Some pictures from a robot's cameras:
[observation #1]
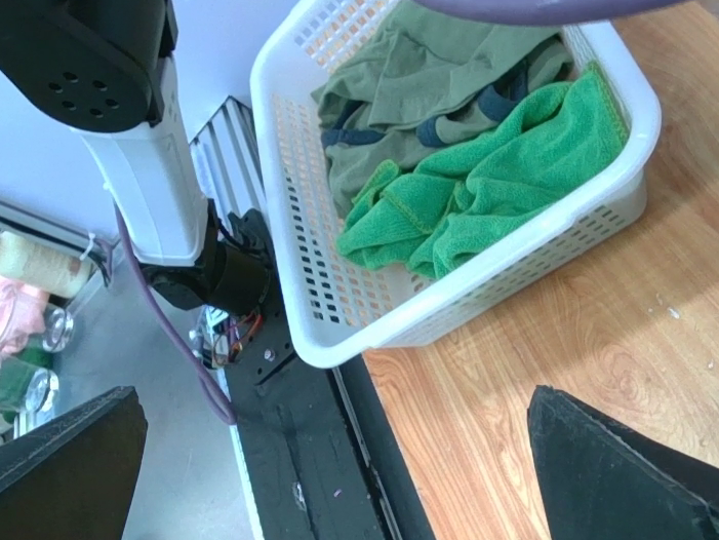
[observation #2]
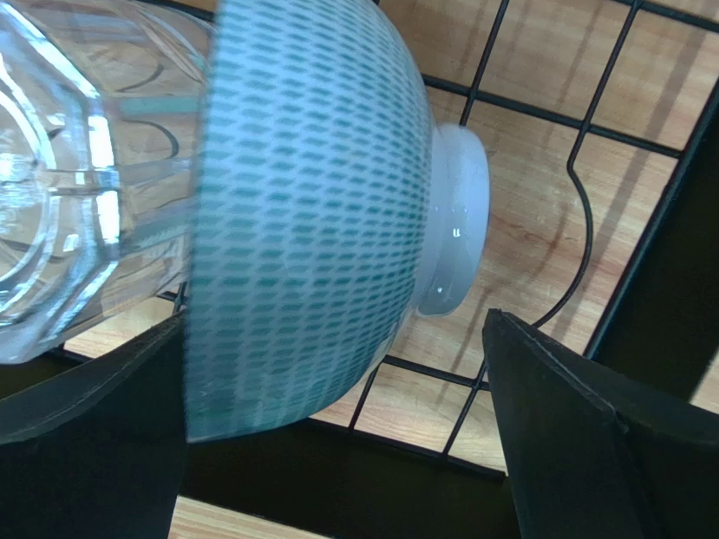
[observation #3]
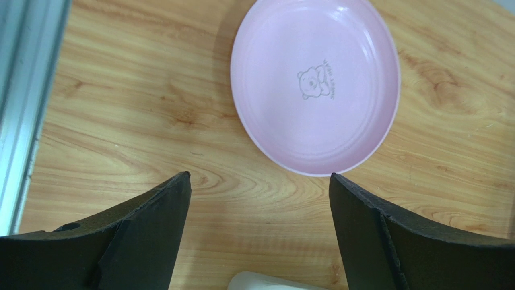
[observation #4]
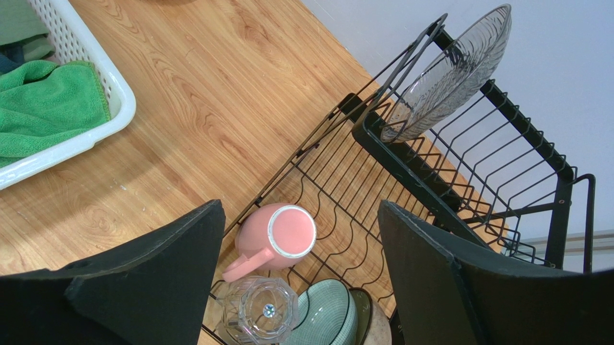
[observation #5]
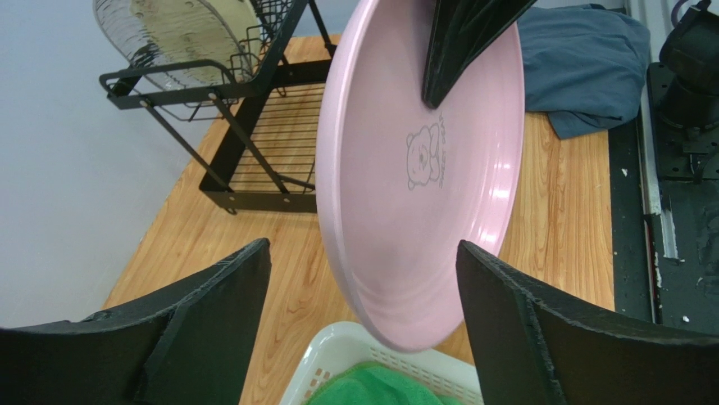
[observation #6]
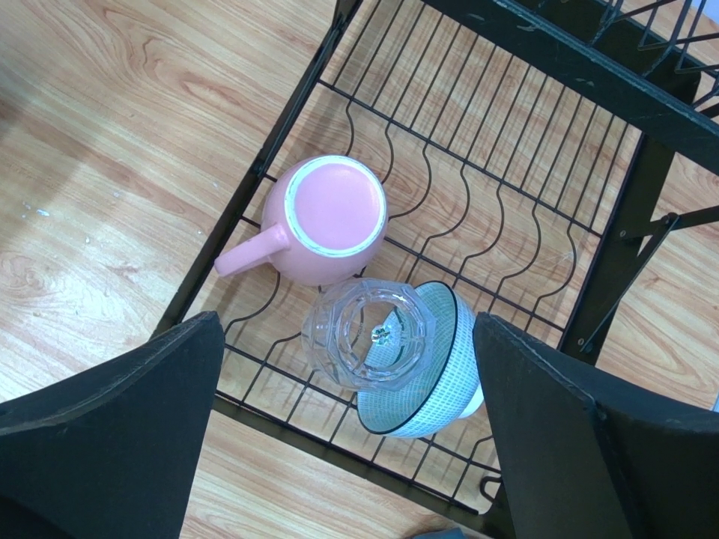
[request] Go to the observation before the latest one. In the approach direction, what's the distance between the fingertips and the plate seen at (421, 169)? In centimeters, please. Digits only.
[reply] 6.3
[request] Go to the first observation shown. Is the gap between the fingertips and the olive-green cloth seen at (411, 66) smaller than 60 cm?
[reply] yes
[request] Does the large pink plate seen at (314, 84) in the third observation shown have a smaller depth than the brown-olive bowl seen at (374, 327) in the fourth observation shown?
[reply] yes
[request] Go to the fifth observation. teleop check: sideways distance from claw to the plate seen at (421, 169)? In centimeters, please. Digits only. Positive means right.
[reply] +3.2
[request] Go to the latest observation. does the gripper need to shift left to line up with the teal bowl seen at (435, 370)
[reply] no
